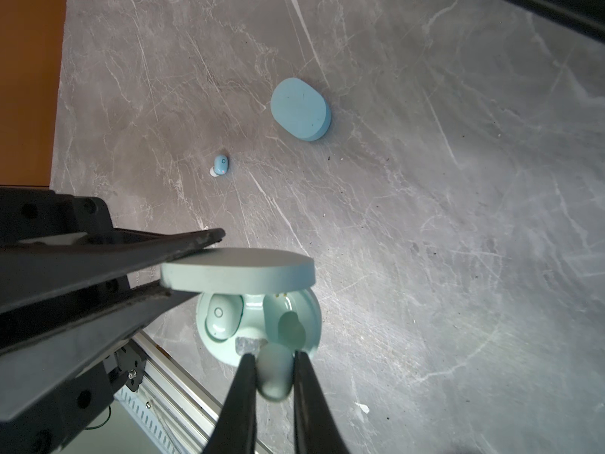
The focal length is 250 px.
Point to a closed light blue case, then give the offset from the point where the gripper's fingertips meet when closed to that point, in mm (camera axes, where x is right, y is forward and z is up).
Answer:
(299, 108), offset (8, 133, 148)

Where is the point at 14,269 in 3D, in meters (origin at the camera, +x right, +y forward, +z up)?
(-0.089, 0.069, -0.013)

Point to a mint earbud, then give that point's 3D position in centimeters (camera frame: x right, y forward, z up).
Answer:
(275, 377), at (-0.9, 8.4, -4.6)

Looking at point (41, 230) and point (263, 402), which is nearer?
point (41, 230)

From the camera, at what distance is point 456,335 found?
226 mm

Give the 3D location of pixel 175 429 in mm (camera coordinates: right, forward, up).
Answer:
(-192, 370, -283)

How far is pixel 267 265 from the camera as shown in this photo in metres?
0.08

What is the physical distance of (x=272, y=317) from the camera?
11.1 centimetres

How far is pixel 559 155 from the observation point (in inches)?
7.59

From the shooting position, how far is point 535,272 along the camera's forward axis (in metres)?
0.20

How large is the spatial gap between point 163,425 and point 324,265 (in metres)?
0.36

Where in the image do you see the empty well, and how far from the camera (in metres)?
[276,310], 0.111 metres

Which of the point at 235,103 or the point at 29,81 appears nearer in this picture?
the point at 235,103

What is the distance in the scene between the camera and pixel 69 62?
0.39 meters

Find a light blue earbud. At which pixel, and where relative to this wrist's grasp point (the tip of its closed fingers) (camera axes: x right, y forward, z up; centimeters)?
(222, 165), offset (-8.1, 18.5, 11.4)

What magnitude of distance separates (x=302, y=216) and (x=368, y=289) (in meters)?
0.09

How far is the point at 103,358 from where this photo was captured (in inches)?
3.69

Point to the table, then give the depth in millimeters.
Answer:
(470, 235), 215 millimeters

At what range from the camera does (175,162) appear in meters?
0.32

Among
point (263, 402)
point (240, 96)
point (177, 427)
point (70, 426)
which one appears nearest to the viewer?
point (70, 426)

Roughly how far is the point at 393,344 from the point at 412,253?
0.08m

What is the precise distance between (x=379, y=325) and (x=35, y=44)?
2.265 feet

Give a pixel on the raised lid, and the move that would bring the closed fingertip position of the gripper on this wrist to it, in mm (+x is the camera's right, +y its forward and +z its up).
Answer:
(243, 271), offset (-7, -19, 35)
